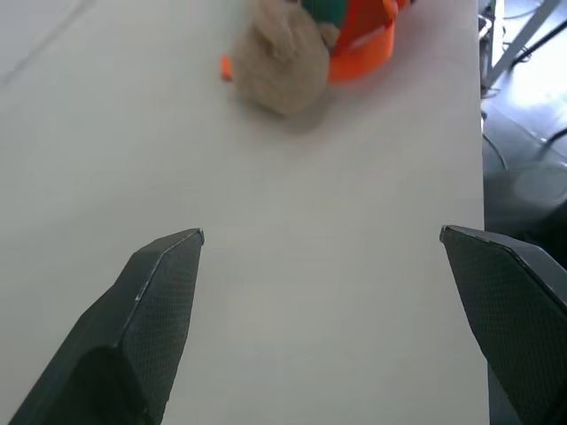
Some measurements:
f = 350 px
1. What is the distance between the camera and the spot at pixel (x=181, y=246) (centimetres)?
roughly 8.5 cm
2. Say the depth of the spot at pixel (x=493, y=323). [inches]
roughly 3.0 in
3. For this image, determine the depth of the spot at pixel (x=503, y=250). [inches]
roughly 2.9 in
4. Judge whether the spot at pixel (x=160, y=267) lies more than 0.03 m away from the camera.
yes
